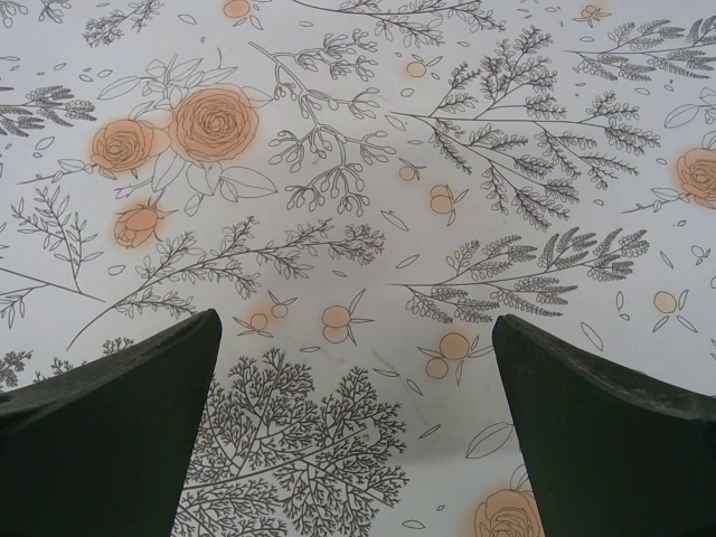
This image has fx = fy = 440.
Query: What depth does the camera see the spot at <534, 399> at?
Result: 115 mm
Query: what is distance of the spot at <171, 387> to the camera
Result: 113 mm
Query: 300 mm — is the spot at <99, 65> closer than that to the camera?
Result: yep
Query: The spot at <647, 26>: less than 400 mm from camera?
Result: yep
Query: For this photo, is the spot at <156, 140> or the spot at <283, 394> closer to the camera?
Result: the spot at <283, 394>
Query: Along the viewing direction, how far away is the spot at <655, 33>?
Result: 216 mm
